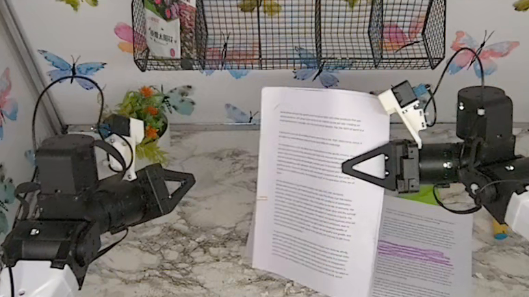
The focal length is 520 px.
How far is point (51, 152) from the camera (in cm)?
55.8
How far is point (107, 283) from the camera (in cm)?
97.5
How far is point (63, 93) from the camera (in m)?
1.178
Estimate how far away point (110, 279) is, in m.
0.982
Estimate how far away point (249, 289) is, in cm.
97.0
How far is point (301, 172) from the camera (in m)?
0.782
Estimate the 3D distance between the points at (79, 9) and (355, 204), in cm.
69.2
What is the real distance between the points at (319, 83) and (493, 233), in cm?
49.1
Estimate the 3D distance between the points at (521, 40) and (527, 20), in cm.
4.9
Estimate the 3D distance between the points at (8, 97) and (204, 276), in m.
0.559
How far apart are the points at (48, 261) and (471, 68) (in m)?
0.976
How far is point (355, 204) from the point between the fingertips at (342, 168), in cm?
5.5
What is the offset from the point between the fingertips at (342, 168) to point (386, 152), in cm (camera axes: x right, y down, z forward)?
5.6, -2.1, -3.1
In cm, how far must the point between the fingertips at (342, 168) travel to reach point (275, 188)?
12.7
